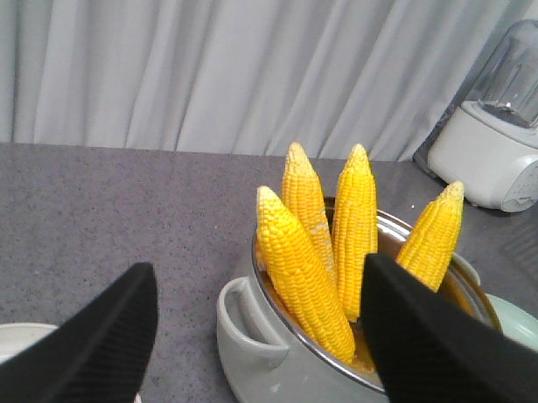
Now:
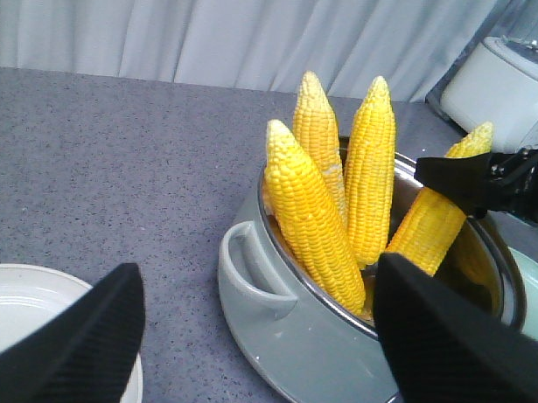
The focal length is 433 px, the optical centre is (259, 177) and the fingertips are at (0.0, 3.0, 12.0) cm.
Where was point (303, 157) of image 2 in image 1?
[289, 218]
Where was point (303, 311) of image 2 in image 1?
[296, 361]
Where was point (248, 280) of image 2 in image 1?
[243, 332]
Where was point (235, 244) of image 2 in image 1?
[231, 298]
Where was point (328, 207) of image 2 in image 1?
[314, 262]
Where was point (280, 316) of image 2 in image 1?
[274, 366]
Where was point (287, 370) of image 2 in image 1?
out of view
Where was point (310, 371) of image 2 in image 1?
out of view
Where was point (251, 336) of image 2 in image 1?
[249, 389]
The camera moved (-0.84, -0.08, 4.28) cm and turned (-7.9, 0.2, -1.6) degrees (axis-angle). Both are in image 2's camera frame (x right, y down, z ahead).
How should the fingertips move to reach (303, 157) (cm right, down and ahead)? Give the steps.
Same point in image 1: (289, 218)
Lens distortion: small
Without the rotation = (289, 218) rotated by (7.9, -0.2, 1.6) degrees = (287, 159)
Parallax in x = 287 - 303 = -16 px
Pixels from centre = 287 - 259 = 28 px
Depth = (focal length · move right - pixels from centre · move ahead) / parallax = (433 · (-0.84) - 28 · 4.28) / (-16) = (-363.72 - 119.84) / (-16) = -483.56 / (-16) = 30.2 cm
Right of the camera = (x - centre x) · depth / focal length = (303 - 259) · 30.2 / 433 = 3.1 cm
Down from the camera = (y - centre y) · depth / focal length = (157 - 177) · 30.2 / 433 = -1.4 cm
From the fingertips = (right, down, depth) - fingertips = (3.1, -1.4, 30.2) - (0.0, 3.0, 12.0) = (3.1, -4.4, 18.2) cm
Would closing now pinch that exact spot? no
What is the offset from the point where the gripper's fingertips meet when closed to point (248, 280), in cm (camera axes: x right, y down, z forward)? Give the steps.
Same point in image 1: (243, 332)
Lens distortion: small
Without the rotation = (243, 332) rotated by (7.9, -0.2, 1.6) degrees = (239, 267)
Parallax in y = 267 - 280 = -13 px
Pixels from centre = 267 - 177 = 90 px
Depth = (focal length · move down - pixels from centre · move ahead) / parallax = (433 · (-0.08) - 90 · 4.28) / (-13) = (-34.64 - 385.2) / (-13) = -419.84 / (-13) = 32.3 cm
Right of the camera = (x - centre x) · depth / focal length = (248 - 259) · 32.3 / 433 = -0.8 cm
Down from the camera = (y - centre y) · depth / focal length = (280 - 177) · 32.3 / 433 = 7.7 cm
From the fingertips = (right, down, depth) - fingertips = (-0.8, 7.7, 32.3) - (0.0, 3.0, 12.0) = (-0.8, 4.7, 20.3) cm
Would closing now pinch that exact spot? no
